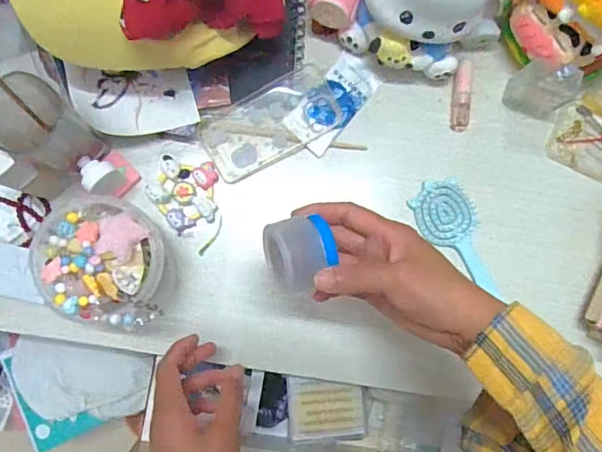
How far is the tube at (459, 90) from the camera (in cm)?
57.7
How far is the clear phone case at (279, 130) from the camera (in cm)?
56.4
